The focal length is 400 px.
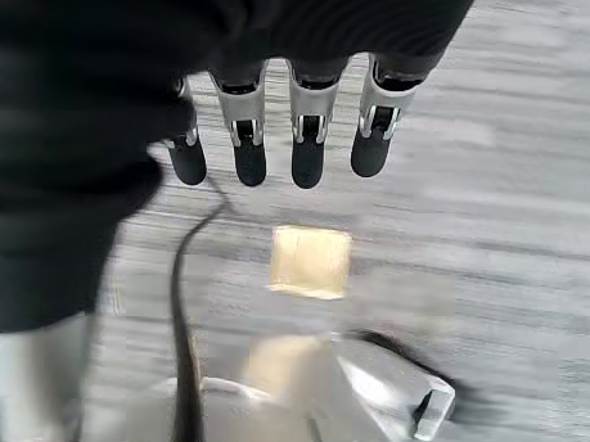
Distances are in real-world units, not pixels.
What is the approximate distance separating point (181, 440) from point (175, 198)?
500mm

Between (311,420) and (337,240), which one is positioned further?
(337,240)

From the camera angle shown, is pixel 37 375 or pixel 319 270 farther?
pixel 319 270

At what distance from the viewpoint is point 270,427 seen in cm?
20.9

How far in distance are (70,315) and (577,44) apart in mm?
843

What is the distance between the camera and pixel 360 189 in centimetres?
64.4

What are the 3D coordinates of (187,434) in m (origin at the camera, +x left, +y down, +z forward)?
(0.050, 0.100, 0.176)

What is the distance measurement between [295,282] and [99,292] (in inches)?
20.58

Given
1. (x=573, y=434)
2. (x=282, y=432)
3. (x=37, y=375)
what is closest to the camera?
(x=37, y=375)

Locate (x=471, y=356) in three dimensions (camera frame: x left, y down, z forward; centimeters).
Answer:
(-25.5, 19.7, 58.5)

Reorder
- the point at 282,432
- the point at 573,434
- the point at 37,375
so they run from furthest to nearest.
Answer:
1. the point at 573,434
2. the point at 282,432
3. the point at 37,375

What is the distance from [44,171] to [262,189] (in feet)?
1.96

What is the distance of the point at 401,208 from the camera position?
2.085 feet

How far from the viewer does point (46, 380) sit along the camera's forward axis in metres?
0.08

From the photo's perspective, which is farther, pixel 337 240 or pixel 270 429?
pixel 337 240

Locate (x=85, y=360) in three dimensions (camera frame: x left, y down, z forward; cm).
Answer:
(4.8, 3.2, 8.8)

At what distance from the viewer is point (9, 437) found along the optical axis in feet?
0.28

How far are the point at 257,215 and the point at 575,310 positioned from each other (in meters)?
0.48

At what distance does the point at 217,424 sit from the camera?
20.7 cm

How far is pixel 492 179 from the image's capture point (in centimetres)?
64.9

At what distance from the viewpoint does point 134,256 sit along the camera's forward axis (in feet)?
1.99

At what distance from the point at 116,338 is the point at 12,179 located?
0.61 metres

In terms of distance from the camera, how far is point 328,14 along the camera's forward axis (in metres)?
0.07
